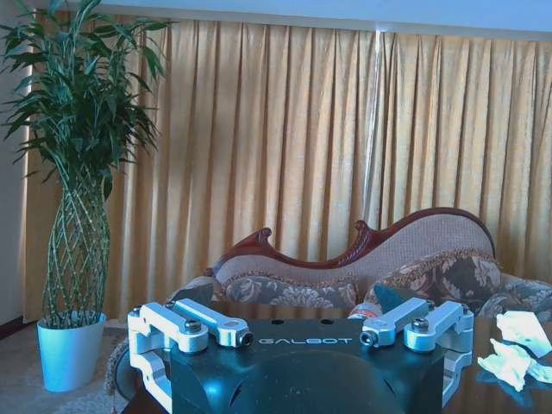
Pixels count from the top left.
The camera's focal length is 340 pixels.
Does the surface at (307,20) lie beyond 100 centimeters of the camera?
Yes.
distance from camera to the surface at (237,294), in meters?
Close to 1.709 meters.
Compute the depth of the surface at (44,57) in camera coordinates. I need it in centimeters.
I'd say 170.4 centimeters.
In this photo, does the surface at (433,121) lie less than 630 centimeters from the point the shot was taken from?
Yes.
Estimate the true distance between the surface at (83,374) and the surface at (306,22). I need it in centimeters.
About 266.0 centimeters, straight-line.
